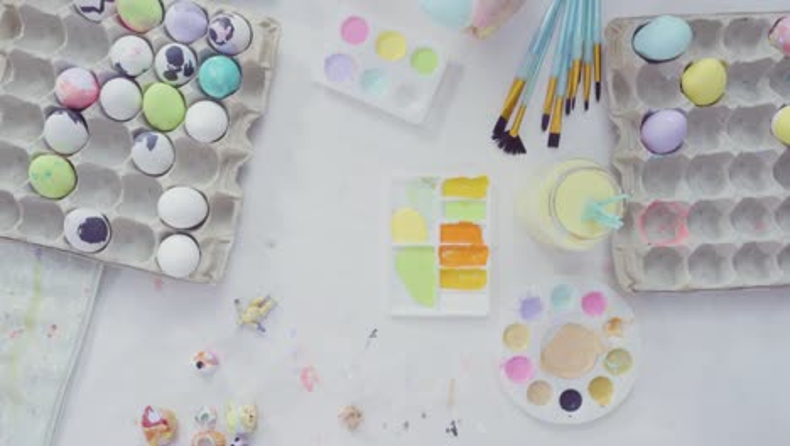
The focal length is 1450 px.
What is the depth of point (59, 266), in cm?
159.8
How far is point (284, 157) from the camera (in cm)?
160.1
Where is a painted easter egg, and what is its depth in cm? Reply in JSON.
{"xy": [662, 39], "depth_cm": 152.7}
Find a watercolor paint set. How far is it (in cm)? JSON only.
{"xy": [439, 245], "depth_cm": 159.7}
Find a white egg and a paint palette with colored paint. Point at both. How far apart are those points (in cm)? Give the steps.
White egg: pixel (183, 208), depth ≈ 154.0 cm
Paint palette with colored paint: pixel (568, 350), depth ≈ 160.5 cm
Difference across the image ≈ 44.6 cm
Depth difference = 160.5 - 154.0 = 6.5 cm
Straight-line distance = √(difference across the image² + depth difference²) = √(44.6² + 6.5²) = 45.1 cm
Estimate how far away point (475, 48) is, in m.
1.596
